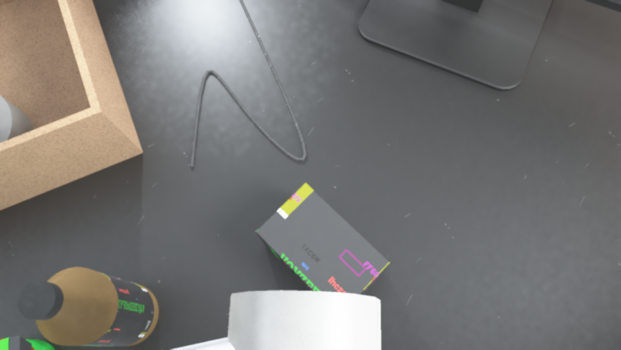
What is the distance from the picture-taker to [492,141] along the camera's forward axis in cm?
63.2

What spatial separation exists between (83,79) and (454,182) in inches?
16.86

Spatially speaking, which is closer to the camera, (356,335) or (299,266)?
(356,335)

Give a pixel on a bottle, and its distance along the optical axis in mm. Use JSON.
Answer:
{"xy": [89, 309], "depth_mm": 448}

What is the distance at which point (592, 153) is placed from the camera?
62.0cm

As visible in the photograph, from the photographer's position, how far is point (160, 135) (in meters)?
0.658

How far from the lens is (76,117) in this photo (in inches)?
21.17

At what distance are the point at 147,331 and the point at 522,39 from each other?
1.863ft

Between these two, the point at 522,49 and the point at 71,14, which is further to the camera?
the point at 522,49

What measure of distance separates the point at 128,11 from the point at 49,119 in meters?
0.181

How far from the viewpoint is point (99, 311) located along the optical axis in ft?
1.494

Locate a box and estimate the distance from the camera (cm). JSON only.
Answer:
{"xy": [321, 246], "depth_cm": 53.2}

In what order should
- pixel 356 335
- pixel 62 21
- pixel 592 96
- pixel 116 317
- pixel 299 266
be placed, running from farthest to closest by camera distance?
pixel 62 21 → pixel 592 96 → pixel 299 266 → pixel 116 317 → pixel 356 335

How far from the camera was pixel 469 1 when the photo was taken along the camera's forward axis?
0.664m

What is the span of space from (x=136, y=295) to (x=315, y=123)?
0.287 meters

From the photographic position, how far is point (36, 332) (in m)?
0.591

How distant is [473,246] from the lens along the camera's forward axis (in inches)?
23.37

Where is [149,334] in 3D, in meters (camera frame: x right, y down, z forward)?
(-0.179, 0.176, 0.581)

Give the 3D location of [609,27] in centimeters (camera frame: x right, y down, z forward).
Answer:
(38.3, -18.9, 67.1)
